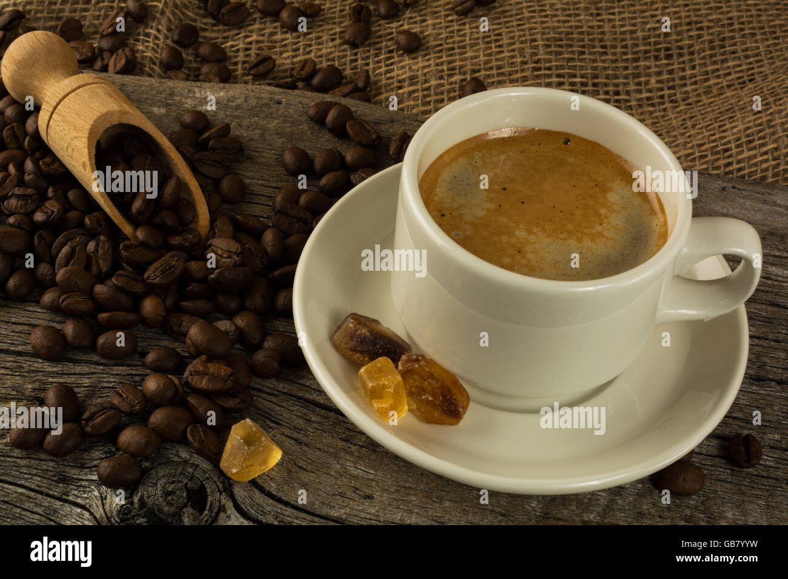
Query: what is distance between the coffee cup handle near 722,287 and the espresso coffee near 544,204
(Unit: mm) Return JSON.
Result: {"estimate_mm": 52}
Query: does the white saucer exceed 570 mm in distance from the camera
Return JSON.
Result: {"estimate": false}
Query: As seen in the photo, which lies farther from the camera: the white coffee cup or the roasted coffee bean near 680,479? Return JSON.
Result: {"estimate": "roasted coffee bean"}
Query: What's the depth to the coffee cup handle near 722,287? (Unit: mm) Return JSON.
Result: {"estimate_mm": 302}
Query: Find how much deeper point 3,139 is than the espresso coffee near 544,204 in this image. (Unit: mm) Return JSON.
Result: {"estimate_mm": 95}
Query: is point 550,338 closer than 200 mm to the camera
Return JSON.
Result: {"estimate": false}
